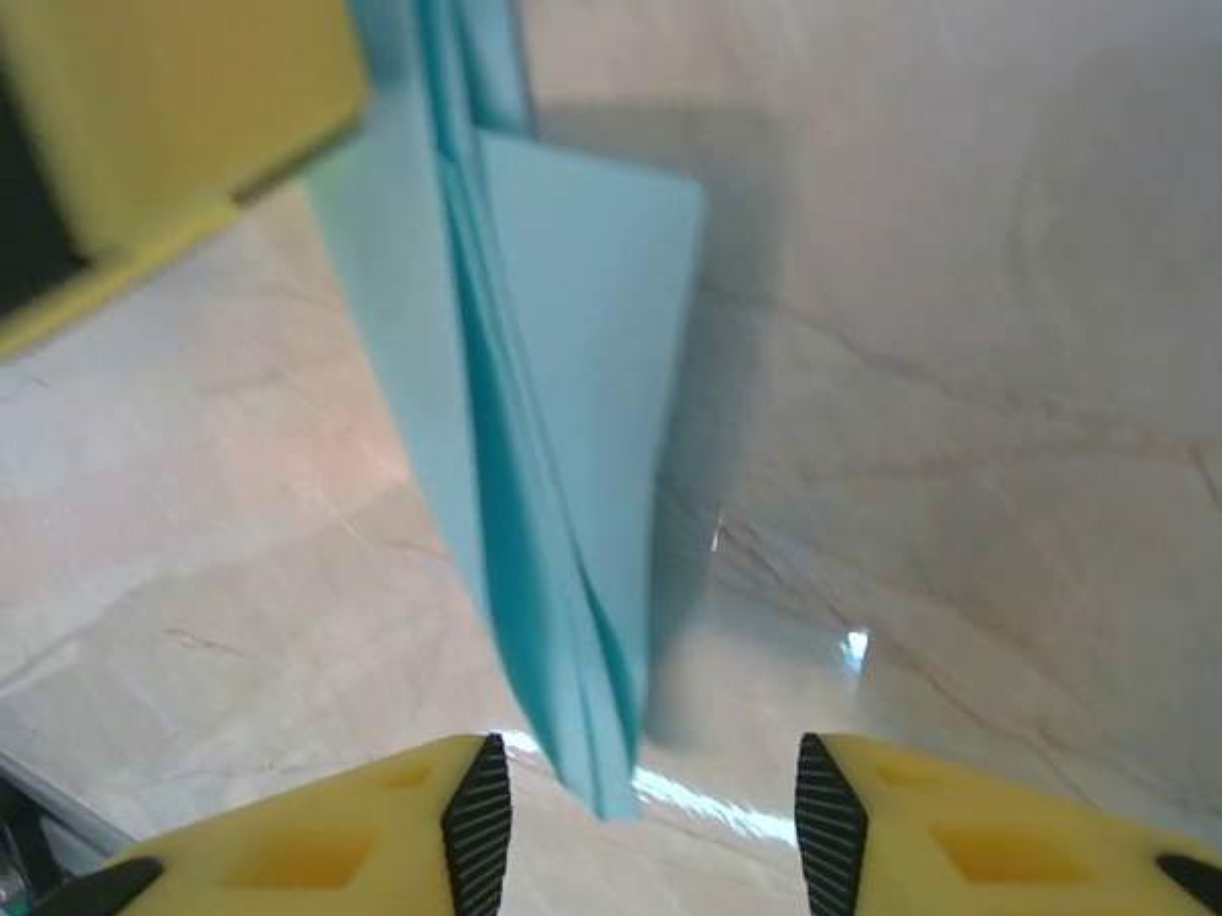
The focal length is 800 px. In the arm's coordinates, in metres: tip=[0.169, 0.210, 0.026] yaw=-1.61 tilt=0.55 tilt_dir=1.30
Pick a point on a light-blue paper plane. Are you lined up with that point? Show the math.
Light-blue paper plane: pixel (515, 268)
Going straight down, the gripper lands at: (729, 683)
Offset right in the picture ≈ -0.031 m
Offset up in the picture ≈ 0.055 m
Picture right, in the arm's axes = (cos(yaw), sin(yaw)) = (cos(-1.61), sin(-1.61)) = (-0.039, -0.999)
Picture up, in the arm's axes = (-sin(yaw), cos(yaw)) = (0.999, -0.039)
Move = offset right · picture right + offset up · picture up = -0.031 · (-0.039, -0.999) + 0.055 · (0.999, -0.039) = (0.056, 0.029) m
Goal = tip + move = (0.169, 0.210) + (0.056, 0.029) = (0.225, 0.239) m
Length of the move = √(0.056² + 0.029²) = 0.063 m
Lined up (within 0.02 m)? 0.063 ≥ 0.02, so no
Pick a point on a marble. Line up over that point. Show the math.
Marble: pixel (983, 434)
Going straight down, the gripper lands at: (729, 683)
Offset right in the picture ≈ 0.028 m
Offset up in the picture ≈ 0.040 m
Picture right, in the arm's axes = (cos(yaw), sin(yaw)) = (cos(-1.61), sin(-1.61)) = (-0.039, -0.999)
Picture up, in the arm's axes = (-sin(yaw), cos(yaw)) = (0.999, -0.039)
Move = offset right · picture right + offset up · picture up = 0.028 · (-0.039, -0.999) + 0.040 · (0.999, -0.039) = (0.039, -0.030) m
Goal = tip + move = (0.169, 0.210) + (0.039, -0.030) = (0.208, 0.180) m
Length of the move = √(0.039² + (-0.030)²) = 0.049 m
Lined up before the move (within 0.02 m)? 0.049 ≥ 0.02, so no
